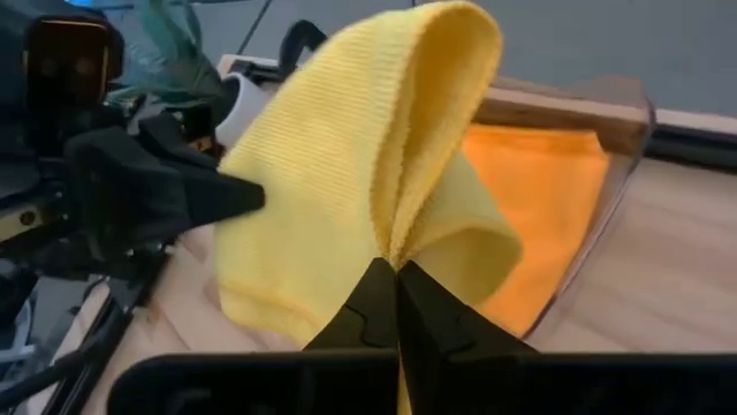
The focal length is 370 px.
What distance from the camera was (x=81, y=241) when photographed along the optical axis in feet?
0.58

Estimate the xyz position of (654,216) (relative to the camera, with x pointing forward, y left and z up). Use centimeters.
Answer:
(26.0, -20.5, -0.5)

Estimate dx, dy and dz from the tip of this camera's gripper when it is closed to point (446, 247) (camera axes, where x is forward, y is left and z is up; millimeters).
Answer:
(9, -15, 6)

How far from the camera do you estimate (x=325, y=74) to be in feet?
0.41

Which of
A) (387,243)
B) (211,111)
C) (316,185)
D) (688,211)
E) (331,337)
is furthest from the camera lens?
(211,111)

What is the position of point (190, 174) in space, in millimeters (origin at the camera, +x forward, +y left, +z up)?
(176, 82, 16)

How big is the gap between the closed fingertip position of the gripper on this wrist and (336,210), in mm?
34

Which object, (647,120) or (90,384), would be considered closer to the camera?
(647,120)

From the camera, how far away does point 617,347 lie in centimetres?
24.6

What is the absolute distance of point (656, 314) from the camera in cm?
24.1

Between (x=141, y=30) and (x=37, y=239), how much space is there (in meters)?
0.39

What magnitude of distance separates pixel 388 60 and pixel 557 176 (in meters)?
0.23

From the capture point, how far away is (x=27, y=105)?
0.568 ft

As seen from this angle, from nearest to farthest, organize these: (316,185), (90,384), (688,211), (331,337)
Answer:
1. (331,337)
2. (316,185)
3. (688,211)
4. (90,384)

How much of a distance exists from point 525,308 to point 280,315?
196mm

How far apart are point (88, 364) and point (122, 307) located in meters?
0.10

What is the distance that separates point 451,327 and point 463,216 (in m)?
0.05

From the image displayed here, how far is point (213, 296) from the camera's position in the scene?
49.7cm

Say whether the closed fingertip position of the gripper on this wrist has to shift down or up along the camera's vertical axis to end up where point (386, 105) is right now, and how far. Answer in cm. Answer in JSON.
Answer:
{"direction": "up", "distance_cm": 4.9}

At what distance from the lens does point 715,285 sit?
23.0 centimetres

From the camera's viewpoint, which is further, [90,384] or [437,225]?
[90,384]

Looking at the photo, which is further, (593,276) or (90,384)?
(90,384)

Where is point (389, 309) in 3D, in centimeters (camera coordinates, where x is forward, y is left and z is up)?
(7.4, -0.5, -2.0)

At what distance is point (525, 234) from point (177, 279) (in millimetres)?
497

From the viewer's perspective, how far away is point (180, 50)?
434 mm

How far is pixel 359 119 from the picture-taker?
0.12 m

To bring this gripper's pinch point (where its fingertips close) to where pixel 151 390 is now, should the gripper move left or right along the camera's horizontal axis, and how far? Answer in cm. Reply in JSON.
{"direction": "left", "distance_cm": 3.1}
